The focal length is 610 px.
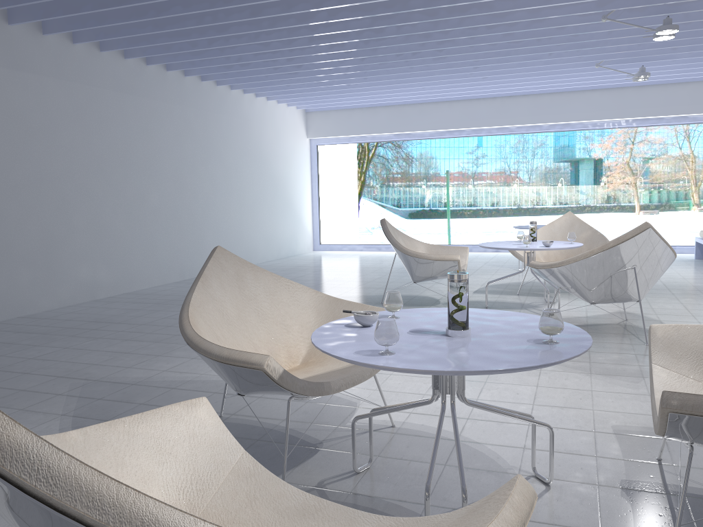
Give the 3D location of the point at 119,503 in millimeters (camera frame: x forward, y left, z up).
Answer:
(644, 245, -254)

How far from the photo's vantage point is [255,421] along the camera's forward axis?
262 centimetres

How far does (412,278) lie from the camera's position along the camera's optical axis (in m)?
5.16

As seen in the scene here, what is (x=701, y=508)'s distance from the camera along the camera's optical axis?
1.81 meters

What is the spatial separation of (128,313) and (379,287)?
8.27 feet

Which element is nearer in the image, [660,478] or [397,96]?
[660,478]

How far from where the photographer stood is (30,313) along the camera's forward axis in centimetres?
534

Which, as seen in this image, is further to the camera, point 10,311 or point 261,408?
point 10,311

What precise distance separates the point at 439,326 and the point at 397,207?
33.8 ft

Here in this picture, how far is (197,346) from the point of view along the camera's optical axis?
2031mm

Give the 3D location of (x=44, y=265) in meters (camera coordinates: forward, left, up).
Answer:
(5.47, 2.76, -0.02)

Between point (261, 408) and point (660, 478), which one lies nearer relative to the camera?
point (660, 478)

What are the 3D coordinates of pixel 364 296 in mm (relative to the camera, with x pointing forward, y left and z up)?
(5826, -122, -319)

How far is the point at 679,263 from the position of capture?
25.8 feet

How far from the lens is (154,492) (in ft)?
4.11

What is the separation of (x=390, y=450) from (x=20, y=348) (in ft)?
9.74

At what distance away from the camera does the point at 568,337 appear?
1.75 m

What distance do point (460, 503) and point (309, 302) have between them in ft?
3.71

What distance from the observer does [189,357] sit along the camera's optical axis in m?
3.71

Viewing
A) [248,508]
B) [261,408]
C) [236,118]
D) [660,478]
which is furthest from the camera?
[236,118]

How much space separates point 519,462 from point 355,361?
0.96m

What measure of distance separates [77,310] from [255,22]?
3035 mm

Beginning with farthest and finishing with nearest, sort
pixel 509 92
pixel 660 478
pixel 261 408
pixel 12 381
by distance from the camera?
pixel 509 92 > pixel 12 381 > pixel 261 408 > pixel 660 478
